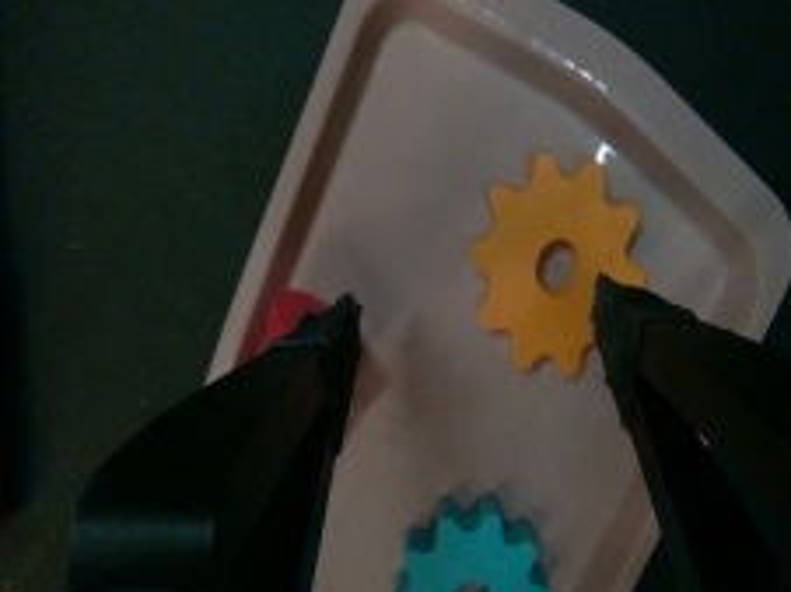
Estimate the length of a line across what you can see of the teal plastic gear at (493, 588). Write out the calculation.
Actual size ≈ 5.0 cm
Endpoints: (400, 588), (547, 588)
Apparent size = 547 - 400 = 147 px
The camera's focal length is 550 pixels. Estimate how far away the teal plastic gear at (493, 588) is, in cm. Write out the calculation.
Depth = focal length · actual size / apparent size = 550 · 5.0 / 147 = 18.7 cm
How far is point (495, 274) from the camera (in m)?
0.163
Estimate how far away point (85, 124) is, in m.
0.165
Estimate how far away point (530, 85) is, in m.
0.162
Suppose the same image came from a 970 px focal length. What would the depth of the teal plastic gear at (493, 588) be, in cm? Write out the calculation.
Depth = focal length · actual size / apparent size = 970 · 5.0 / 147 = 33.0 cm
